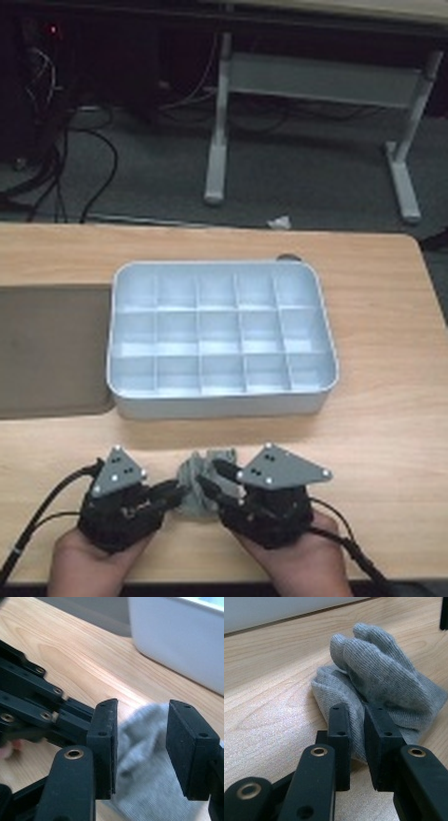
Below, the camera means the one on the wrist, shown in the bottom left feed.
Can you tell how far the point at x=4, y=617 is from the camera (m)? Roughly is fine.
Around 0.34 metres
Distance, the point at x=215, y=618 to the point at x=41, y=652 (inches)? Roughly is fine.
Around 8 inches
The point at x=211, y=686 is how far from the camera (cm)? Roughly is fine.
Around 20 centimetres
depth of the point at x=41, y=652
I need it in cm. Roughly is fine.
Around 27 centimetres
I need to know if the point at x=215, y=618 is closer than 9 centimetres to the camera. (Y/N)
N
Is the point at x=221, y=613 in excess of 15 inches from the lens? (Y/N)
N
